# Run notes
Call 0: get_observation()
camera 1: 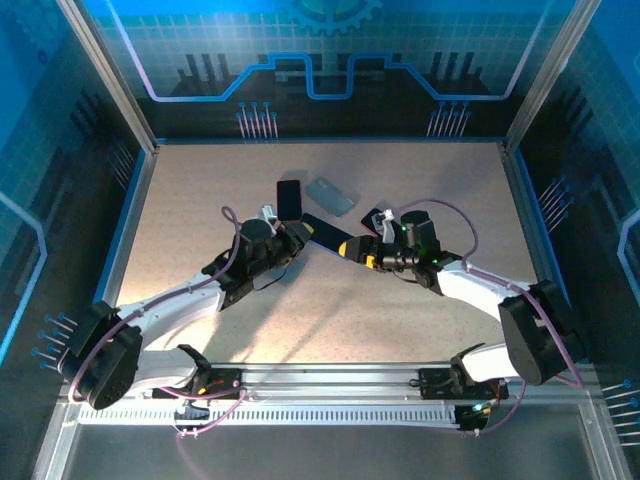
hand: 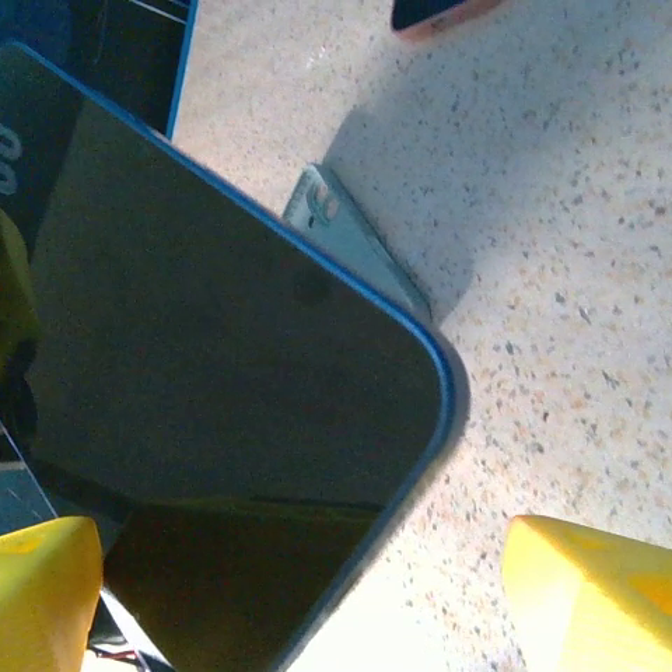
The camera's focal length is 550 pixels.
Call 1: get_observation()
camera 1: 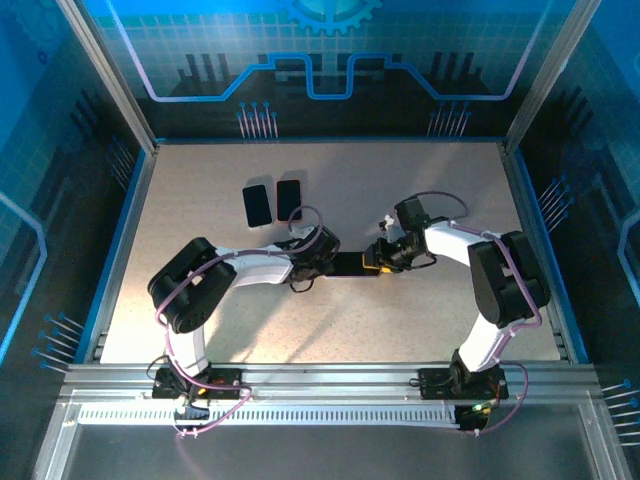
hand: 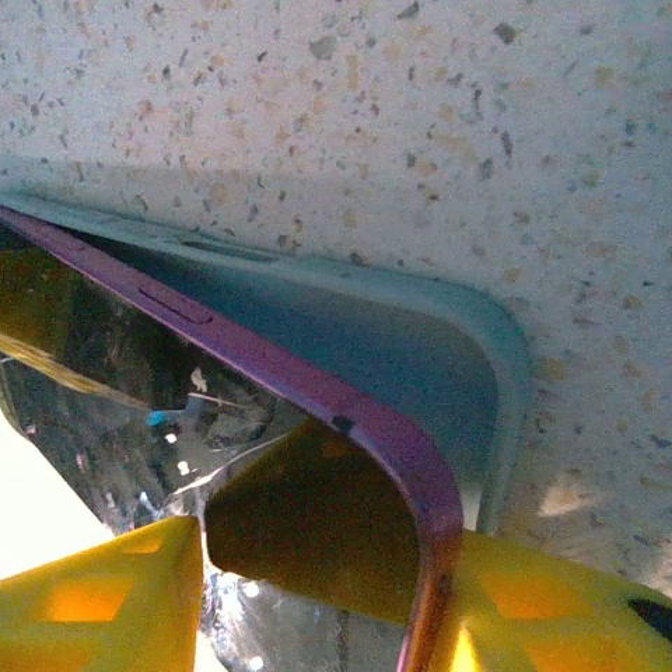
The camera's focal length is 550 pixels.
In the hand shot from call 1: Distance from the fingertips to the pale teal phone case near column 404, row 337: 4cm.
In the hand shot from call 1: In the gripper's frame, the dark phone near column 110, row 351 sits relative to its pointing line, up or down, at 2cm up.
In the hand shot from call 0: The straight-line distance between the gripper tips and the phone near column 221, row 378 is 3cm.
